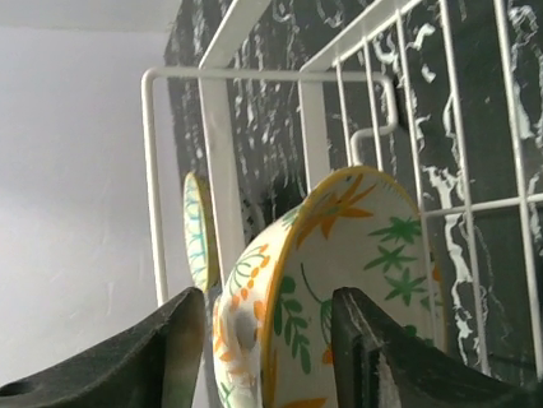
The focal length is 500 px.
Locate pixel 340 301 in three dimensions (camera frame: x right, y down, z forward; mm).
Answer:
(18, 26, 131)

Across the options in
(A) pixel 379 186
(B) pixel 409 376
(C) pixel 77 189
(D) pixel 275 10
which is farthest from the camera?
(C) pixel 77 189

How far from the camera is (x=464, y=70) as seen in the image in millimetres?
236

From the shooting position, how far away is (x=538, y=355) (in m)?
0.204

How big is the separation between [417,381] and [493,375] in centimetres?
18.5

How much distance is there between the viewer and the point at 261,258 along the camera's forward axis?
158 mm

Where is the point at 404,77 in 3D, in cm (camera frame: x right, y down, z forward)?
(7.3, -6.9, 27.7)

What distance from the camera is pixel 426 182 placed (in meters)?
0.268

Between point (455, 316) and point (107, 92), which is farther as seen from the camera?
point (107, 92)

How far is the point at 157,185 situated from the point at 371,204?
10.2cm

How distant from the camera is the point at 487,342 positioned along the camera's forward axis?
9.13 inches

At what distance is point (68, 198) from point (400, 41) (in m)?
0.739

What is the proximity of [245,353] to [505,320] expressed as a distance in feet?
0.450

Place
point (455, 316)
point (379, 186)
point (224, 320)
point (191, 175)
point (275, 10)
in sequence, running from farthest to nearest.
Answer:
point (191, 175), point (275, 10), point (455, 316), point (379, 186), point (224, 320)

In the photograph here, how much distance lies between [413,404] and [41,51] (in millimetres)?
958

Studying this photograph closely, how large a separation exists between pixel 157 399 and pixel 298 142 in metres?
0.338

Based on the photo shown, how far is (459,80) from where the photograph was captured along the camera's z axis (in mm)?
240

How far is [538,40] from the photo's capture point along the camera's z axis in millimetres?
196

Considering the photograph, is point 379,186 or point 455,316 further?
point 455,316

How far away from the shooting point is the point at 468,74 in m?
0.234

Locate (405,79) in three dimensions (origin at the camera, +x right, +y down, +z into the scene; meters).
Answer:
(0.074, -0.068, 0.276)

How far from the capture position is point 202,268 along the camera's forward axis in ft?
1.776

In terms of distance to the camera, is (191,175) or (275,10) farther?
(191,175)
